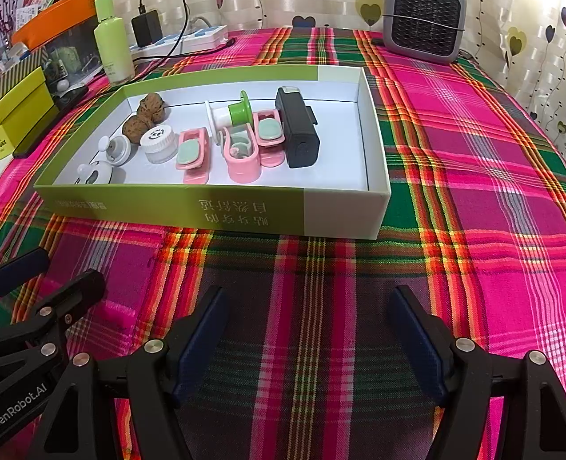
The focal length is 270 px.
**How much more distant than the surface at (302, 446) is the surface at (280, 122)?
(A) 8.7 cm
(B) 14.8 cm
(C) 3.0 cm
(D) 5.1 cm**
A

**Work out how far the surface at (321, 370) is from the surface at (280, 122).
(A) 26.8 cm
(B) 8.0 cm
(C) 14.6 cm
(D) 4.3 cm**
C

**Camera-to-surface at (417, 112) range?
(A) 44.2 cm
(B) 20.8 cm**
B

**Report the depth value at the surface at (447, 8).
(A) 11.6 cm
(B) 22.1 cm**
B

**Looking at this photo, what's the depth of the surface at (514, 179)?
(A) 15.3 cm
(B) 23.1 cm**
A

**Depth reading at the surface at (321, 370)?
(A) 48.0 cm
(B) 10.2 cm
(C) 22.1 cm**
B

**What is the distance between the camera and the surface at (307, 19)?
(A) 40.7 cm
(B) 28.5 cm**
A

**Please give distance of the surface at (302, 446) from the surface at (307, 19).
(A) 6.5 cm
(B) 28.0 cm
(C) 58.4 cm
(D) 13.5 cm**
C

